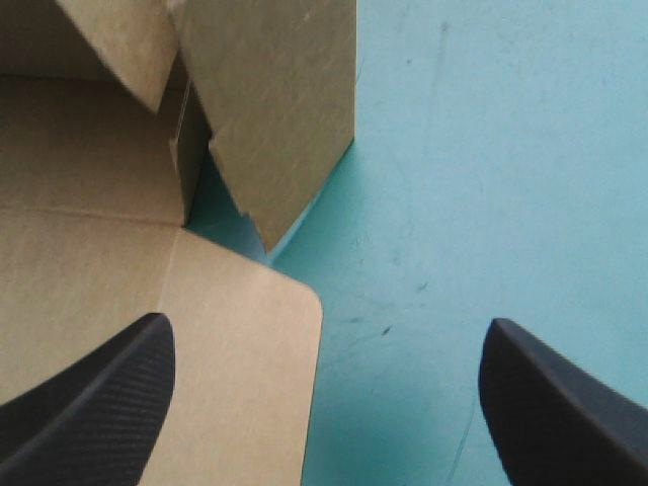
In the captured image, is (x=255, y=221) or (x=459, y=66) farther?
(x=459, y=66)

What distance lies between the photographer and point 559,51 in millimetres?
345

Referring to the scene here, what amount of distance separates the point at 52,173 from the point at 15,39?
0.08m

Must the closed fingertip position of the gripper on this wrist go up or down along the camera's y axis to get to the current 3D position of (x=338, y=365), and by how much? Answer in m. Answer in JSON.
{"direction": "down", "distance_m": 0.050}

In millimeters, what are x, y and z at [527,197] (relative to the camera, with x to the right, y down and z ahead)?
(127, -13, 311)

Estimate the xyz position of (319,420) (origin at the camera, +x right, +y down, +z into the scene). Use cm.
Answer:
(-0.2, 11.0, 27.5)

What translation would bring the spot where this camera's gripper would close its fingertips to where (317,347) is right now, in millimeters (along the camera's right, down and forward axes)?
(-4, 42, 165)

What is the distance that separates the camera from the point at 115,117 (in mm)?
344

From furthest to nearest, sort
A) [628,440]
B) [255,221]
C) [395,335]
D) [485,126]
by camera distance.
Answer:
[485,126] > [395,335] > [255,221] > [628,440]

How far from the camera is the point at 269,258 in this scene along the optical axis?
0.31 m

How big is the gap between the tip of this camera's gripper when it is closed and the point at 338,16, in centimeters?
15.4

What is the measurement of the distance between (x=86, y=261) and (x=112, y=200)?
41 millimetres

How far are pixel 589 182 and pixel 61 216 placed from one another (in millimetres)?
332

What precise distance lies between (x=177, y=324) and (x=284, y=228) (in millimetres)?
84

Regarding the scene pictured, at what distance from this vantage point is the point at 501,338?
109 millimetres

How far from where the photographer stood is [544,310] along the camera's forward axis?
0.949 ft

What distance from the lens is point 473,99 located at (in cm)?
33.6

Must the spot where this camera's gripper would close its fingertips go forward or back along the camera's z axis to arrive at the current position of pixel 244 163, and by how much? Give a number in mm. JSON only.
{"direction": "forward", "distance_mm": 88}

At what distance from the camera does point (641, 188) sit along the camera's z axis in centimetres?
31.0

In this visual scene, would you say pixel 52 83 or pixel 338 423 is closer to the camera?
pixel 338 423

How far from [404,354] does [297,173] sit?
119 millimetres

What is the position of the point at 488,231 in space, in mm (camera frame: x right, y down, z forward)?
(101, 7, 306)

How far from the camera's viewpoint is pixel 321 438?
0.27 m

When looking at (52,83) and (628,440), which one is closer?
(628,440)

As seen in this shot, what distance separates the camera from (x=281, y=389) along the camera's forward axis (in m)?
0.28

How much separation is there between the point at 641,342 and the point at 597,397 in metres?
0.24

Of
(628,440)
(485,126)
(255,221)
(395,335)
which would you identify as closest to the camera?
(628,440)
